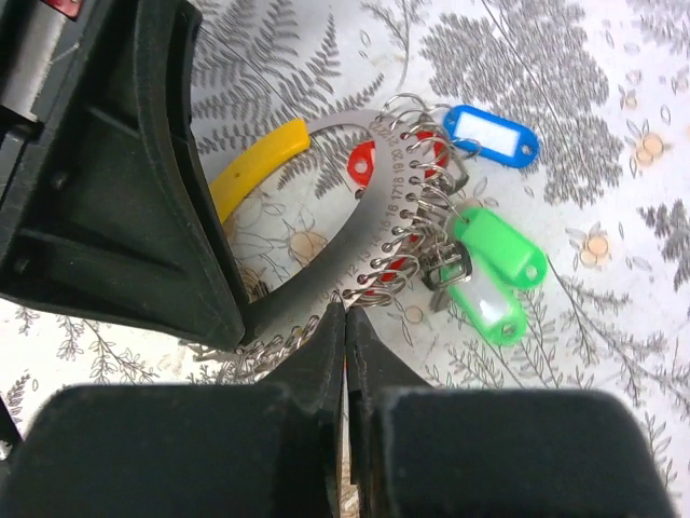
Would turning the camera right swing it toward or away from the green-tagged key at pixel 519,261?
toward
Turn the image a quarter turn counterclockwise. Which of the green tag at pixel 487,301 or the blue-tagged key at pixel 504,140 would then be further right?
the green tag
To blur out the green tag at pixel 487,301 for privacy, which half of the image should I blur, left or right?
right
